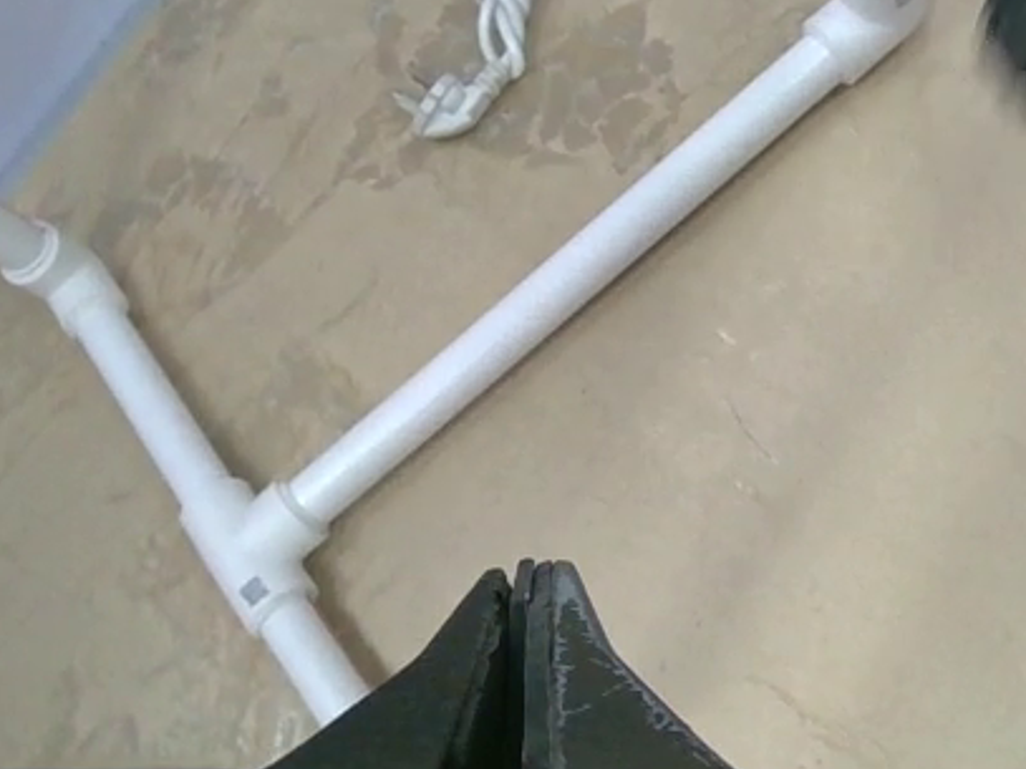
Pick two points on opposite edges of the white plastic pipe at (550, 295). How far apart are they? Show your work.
True size ≈ 29.6 cm
Edge pixels: (304, 508), (830, 53)
Size in pixels = sqrt((830 - 304)^2 + (508 - 53)^2) = 695 px
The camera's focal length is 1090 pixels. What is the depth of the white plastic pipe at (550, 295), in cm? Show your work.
Distance = focal length * true size / size in pixels = 1090 * 29.6 / 695 = 46.4 cm
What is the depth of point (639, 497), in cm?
45.0
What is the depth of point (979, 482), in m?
0.41
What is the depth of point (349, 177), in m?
0.54
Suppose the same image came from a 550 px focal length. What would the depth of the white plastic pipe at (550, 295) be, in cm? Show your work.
Distance = focal length * true size / size in pixels = 550 * 29.6 / 695 = 23.4 cm
